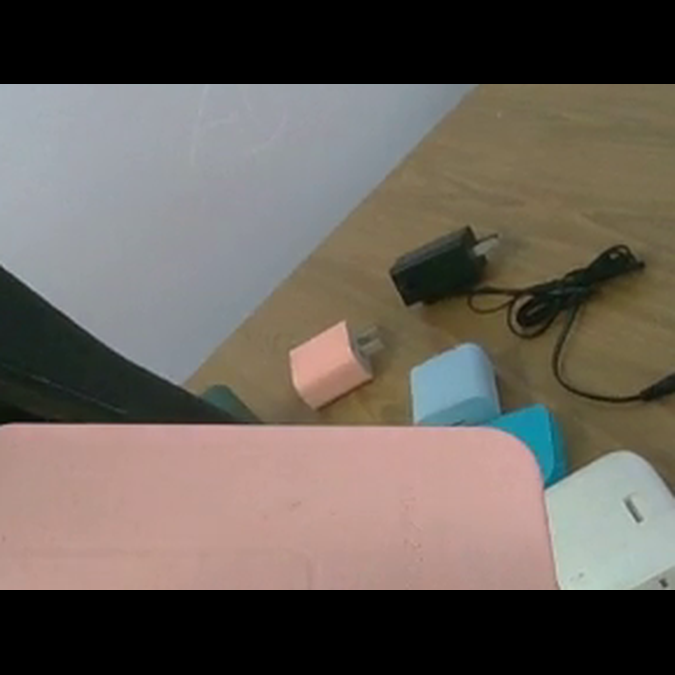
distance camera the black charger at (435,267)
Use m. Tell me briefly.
Approximately 0.555 meters.
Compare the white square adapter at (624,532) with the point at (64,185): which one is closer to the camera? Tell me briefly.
The closer one is the white square adapter at (624,532).
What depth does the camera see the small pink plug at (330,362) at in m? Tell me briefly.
Close to 0.552 meters.
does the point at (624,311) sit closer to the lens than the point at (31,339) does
no
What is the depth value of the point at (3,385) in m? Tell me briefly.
About 0.122 meters.
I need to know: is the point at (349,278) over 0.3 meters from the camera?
yes
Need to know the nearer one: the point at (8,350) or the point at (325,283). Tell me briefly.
The point at (8,350) is the nearer one.
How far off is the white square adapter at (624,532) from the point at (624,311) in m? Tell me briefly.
Approximately 0.146 meters.
